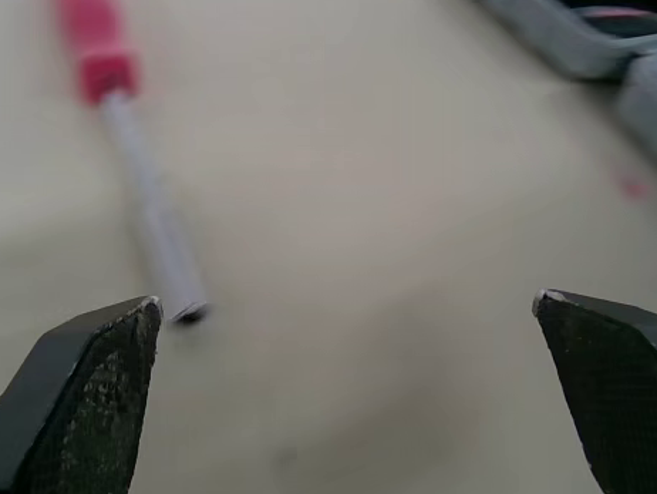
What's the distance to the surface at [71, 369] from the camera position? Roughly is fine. 7 cm
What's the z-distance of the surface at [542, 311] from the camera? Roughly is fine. 10 cm
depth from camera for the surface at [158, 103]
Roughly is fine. 17 cm
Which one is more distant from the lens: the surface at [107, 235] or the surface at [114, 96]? the surface at [114, 96]
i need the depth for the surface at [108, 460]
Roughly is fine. 7 cm
